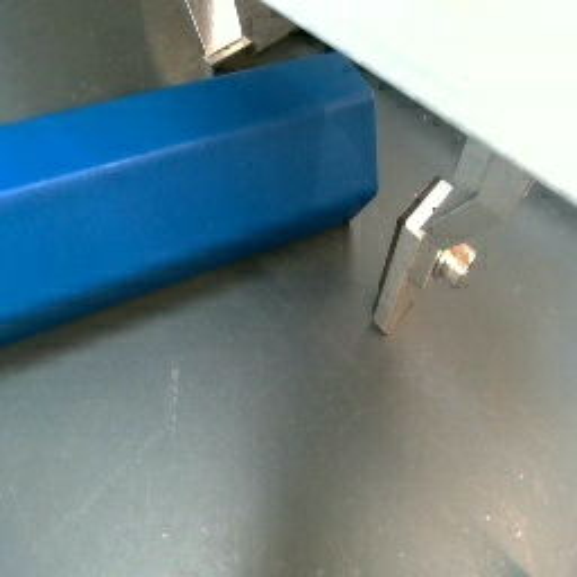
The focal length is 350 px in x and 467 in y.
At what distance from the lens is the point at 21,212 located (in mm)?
97

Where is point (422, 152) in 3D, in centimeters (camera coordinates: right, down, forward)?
(7.2, -5.4, 18.1)

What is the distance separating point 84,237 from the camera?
104mm

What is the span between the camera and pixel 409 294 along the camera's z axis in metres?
0.133

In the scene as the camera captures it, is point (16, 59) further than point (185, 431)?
Yes

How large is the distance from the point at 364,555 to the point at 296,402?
0.038m

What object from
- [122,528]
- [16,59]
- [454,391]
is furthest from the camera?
[16,59]

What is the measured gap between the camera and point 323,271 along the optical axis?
14.1 cm

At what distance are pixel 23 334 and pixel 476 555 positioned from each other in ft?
0.490

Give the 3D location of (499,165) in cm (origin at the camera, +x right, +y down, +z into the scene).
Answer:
(5.8, -2.5, 9.4)

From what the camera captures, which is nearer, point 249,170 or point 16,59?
point 249,170

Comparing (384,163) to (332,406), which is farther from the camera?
(384,163)

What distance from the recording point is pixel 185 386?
0.382ft

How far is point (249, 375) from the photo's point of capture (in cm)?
11.9

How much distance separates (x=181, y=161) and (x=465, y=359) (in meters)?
0.109

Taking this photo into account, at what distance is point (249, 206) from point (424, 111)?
0.441 feet

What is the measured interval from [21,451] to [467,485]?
134 millimetres

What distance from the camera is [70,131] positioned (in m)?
0.107

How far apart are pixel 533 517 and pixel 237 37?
0.172m

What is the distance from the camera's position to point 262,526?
0.322 feet

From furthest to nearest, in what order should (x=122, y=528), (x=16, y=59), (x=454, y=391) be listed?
(x=16, y=59) → (x=454, y=391) → (x=122, y=528)

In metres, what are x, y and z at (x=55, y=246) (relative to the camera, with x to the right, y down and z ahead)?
(-0.066, -0.010, 0.102)

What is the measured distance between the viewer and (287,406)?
4.52 inches
